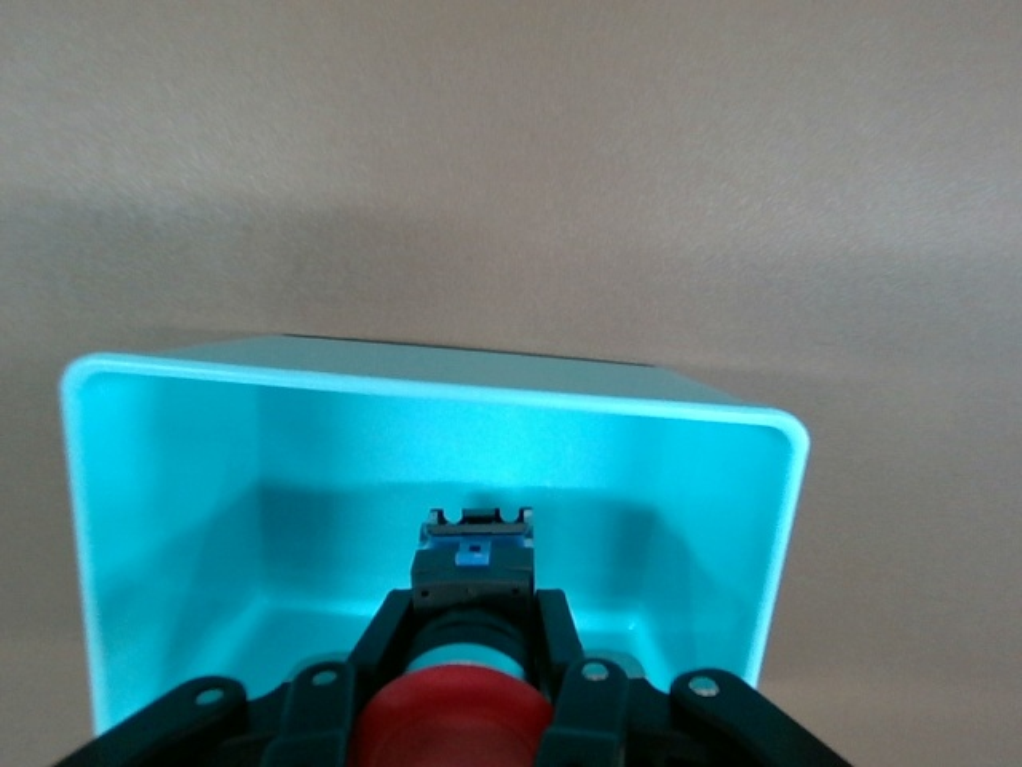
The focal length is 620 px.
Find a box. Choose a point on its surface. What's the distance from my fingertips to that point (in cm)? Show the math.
Where the fingertips would meet: pixel (477, 624), depth ≈ 16.4 cm
Box: pixel (257, 478), depth ≈ 19.1 cm
Ahead = object depth - fingertip depth = 19.1 - 16.4 = 2.7 cm
Right of the fingertips ≈ -6.9 cm
Down from the fingertips ≈ -3.5 cm
Distance = √(ahead² + right² + down²) = √(2.7² + (-6.9)² + (-3.5)²) = 8.2 cm
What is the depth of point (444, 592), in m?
0.14
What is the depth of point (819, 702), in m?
0.22
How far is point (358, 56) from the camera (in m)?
0.16
